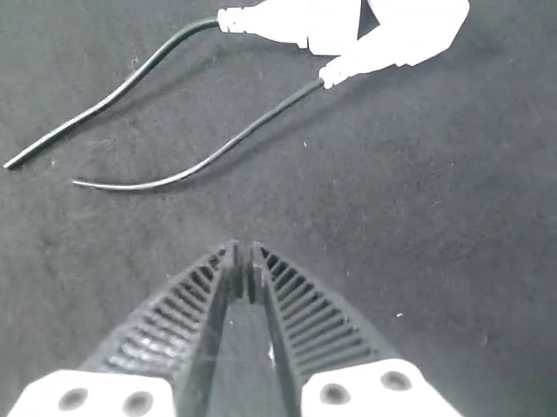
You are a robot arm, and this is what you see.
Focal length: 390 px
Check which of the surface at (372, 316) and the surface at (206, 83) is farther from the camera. The surface at (206, 83)
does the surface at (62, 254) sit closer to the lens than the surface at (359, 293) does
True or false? False
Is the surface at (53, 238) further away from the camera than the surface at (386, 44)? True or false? True
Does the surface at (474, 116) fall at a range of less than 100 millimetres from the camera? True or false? False
